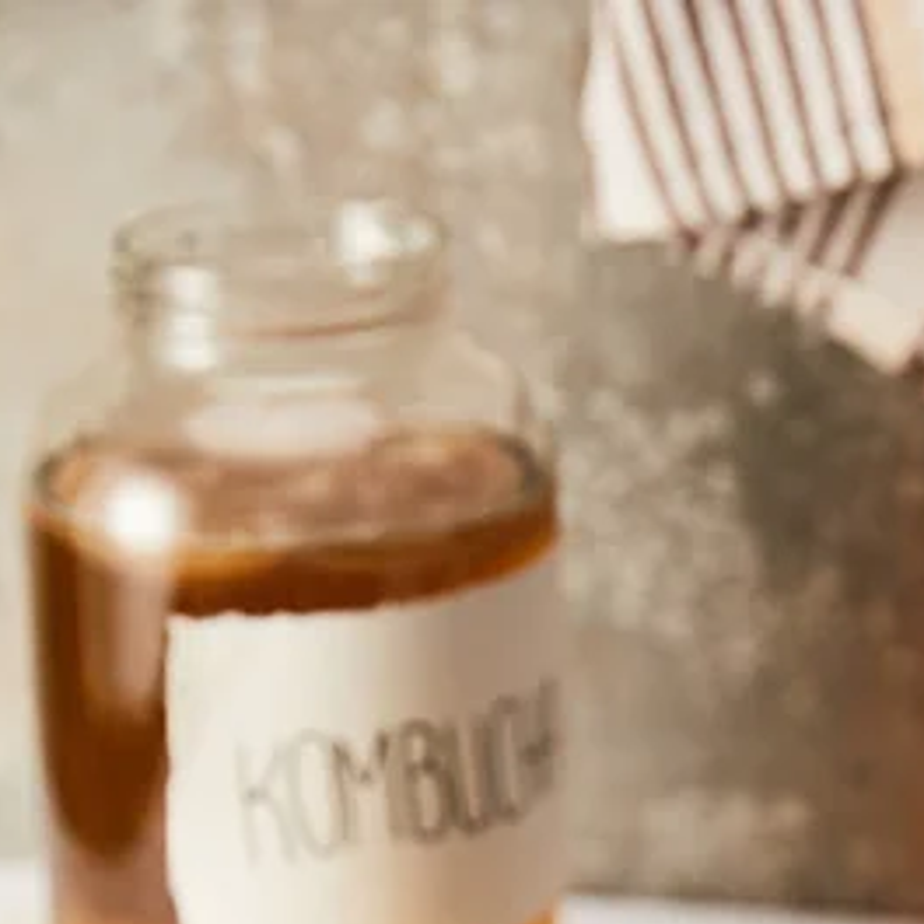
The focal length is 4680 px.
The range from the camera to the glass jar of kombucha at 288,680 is one hundred ten centimetres.
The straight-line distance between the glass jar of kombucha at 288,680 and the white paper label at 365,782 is three centimetres.
